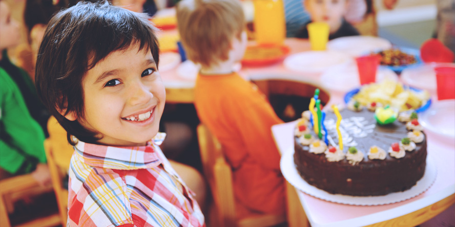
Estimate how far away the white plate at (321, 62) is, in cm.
204.5
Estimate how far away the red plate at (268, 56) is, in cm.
219.7
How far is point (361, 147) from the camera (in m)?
1.02
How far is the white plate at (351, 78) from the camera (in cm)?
173.0
